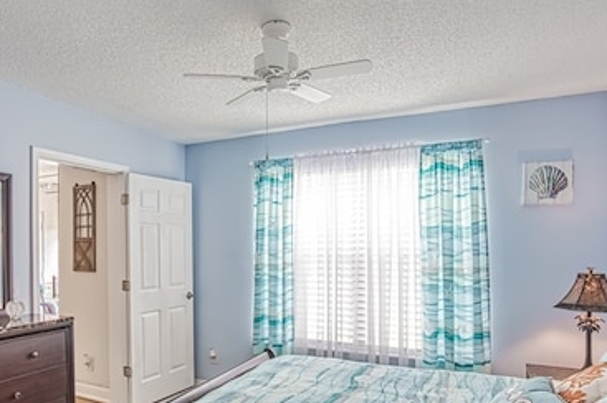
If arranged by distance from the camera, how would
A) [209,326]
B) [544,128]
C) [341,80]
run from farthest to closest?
[209,326] → [544,128] → [341,80]

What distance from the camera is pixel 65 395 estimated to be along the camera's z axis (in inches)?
108

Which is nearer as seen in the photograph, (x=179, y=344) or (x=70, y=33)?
(x=70, y=33)

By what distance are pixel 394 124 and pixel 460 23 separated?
1.70 metres

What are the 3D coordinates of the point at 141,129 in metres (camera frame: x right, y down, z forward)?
(-1.52, -0.66, 4.21)

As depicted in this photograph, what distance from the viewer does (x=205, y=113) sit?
380 cm

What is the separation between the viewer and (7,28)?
2261mm

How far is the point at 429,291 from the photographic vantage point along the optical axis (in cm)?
386

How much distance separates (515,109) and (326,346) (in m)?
2.47

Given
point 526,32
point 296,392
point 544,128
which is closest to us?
point 296,392

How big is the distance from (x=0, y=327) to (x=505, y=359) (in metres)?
3.60

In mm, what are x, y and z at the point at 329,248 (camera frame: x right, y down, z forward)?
(218, 439, 4229)

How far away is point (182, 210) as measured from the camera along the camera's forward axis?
456cm

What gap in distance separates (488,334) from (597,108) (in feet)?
6.06

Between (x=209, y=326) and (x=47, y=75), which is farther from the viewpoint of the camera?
(x=209, y=326)

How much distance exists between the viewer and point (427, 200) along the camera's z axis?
3963mm

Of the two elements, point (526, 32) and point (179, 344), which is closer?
point (526, 32)

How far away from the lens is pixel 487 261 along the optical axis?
3801mm

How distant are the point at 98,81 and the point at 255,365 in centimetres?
211

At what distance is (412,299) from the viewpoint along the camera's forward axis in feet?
13.0

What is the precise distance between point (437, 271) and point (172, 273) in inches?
94.7

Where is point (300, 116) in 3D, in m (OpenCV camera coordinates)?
(-0.05, -0.71, 4.07)

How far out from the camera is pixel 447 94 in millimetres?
3651
